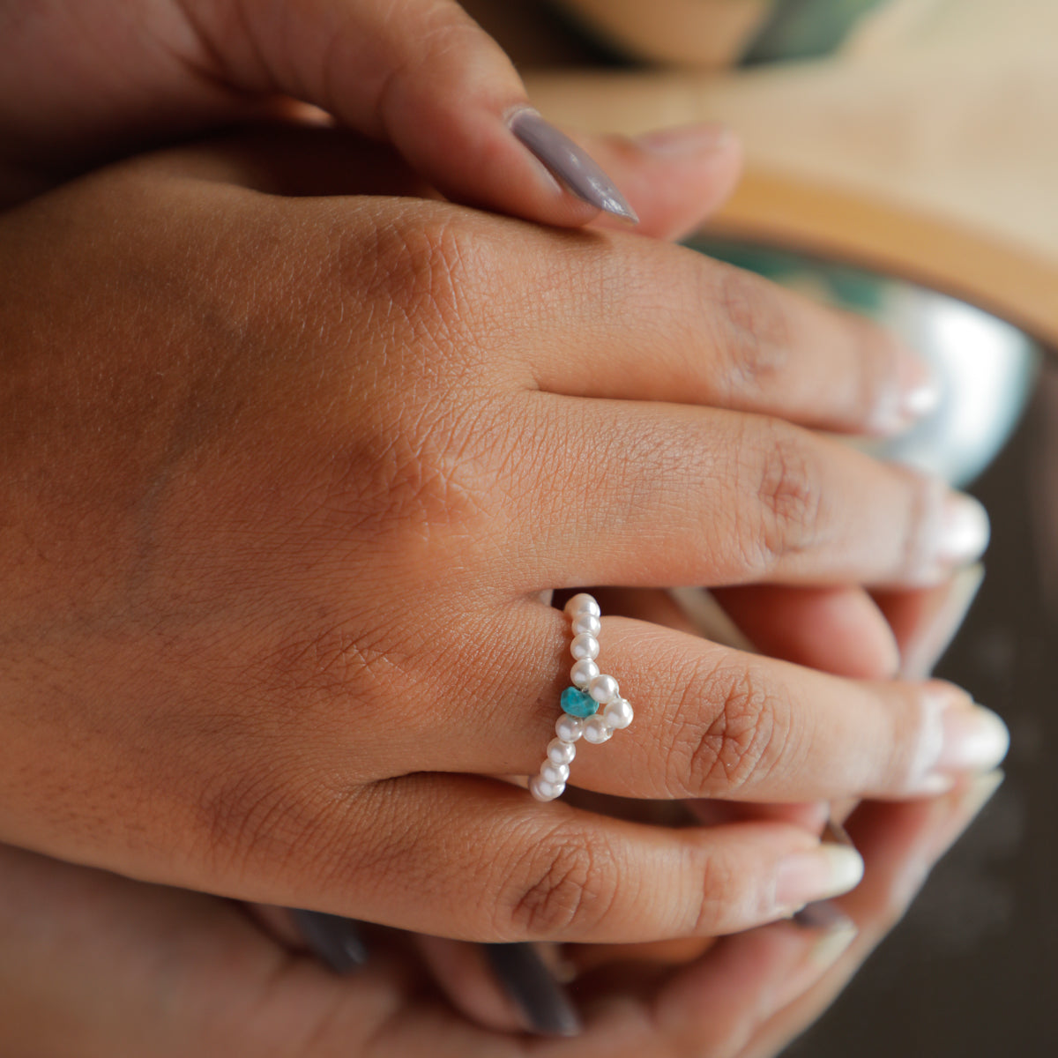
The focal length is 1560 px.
How far is point (223, 565) from the pearl beaded ring at (580, 703)?
0.041 m
Need to know how much deeper point (287, 149) is than point (223, 565).
0.026 m
camera to the pearl beaded ring at (580, 703) distance pls
0.166 m
does point (73, 469) sit further than 0.1 m away from the lens
Reply YES or NO.
YES
Now find how far point (247, 771) is from point (287, 149).
0.076 m
What's the camera's distance to point (247, 771)?
0.170 m
